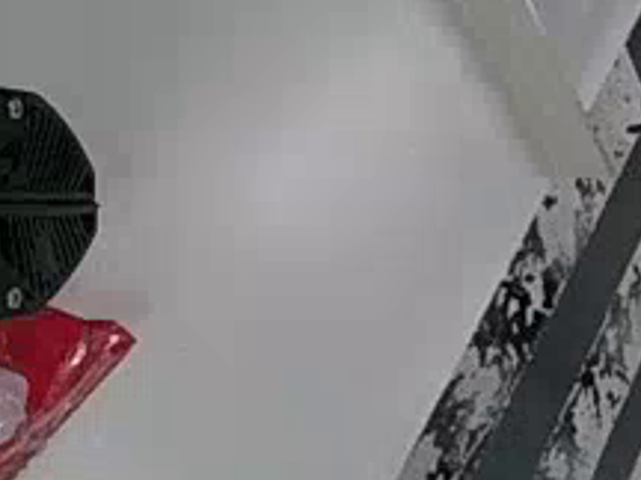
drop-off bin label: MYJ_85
<question>Quick sanity check: the spot at (x=405, y=383) more than 0.3 metres out from the camera?</question>
<answer>yes</answer>
<question>Taking the spot at (x=105, y=235) as the reference, how far behind it is the white table at (x=247, y=188) in depth (metres)? Round it.</question>
<answer>0.04 metres</answer>
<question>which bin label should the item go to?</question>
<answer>it should go to the bin labelled MYJ_85.</answer>
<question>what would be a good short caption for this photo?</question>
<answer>gripper finger beside a shiny packet</answer>
<question>When you look at this photo, can you tell me which of the two, the pale ridge at (x=488, y=25) or the spot at (x=152, y=125), is positioned farther away from the camera that took it?</question>
<answer>the pale ridge at (x=488, y=25)</answer>
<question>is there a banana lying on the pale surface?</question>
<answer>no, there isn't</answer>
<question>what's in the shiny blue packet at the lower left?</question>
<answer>can't tell, and the packet is red, not blue</answer>
